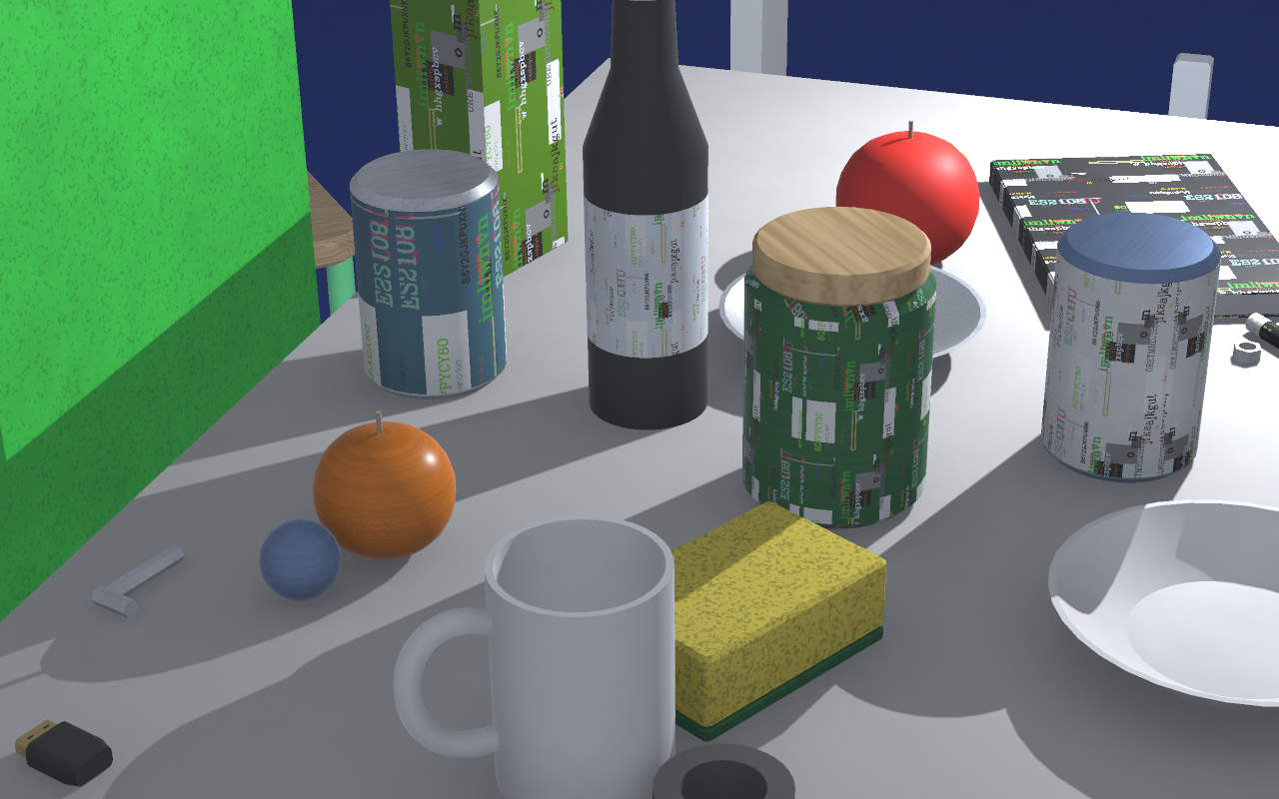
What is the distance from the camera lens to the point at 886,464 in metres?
0.972

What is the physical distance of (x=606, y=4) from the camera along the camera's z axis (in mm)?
4382

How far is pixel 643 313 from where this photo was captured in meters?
1.044

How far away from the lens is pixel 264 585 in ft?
3.128

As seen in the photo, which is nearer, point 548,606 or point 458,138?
point 548,606

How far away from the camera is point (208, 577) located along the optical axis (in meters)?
0.960

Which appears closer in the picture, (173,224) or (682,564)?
(682,564)

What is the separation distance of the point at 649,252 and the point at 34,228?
51.5cm

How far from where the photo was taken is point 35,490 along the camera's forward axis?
1.412 meters

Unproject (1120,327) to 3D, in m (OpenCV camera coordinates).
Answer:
(0.217, -0.033, 0.983)

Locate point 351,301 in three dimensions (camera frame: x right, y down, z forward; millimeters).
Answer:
(-160, -55, 1210)

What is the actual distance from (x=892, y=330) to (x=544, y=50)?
1.161 ft

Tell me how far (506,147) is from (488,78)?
0.046 meters

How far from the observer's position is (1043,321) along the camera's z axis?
1.177 m

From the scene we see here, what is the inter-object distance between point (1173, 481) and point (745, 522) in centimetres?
23.1

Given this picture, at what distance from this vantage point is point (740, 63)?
2.380m

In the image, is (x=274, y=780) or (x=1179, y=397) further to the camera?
(x=1179, y=397)
